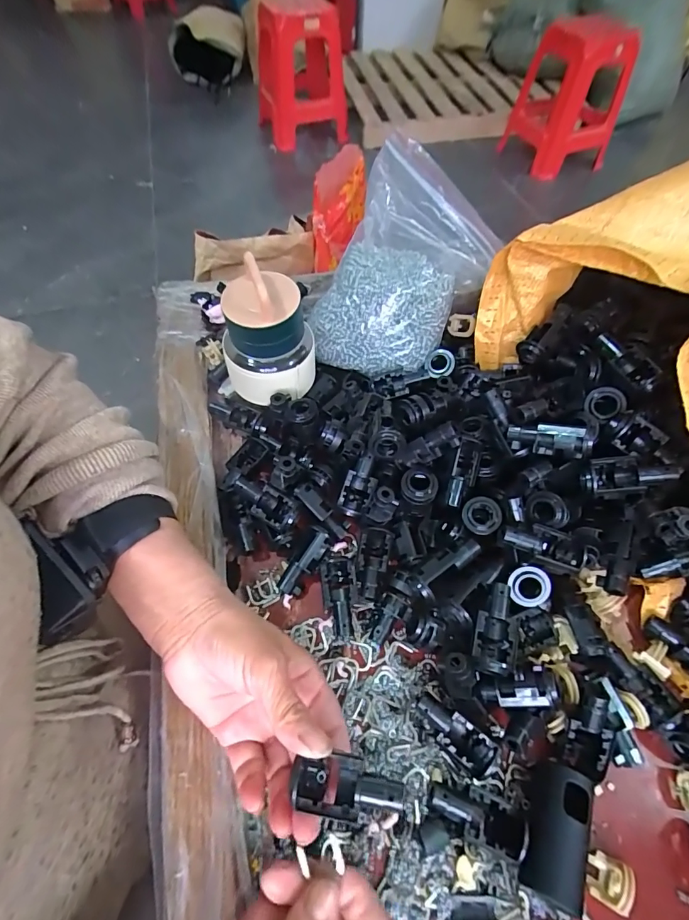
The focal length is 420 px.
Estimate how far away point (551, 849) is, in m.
0.224
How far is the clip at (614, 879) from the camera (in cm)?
23.5
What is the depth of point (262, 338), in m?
0.321
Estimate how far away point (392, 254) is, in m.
0.329
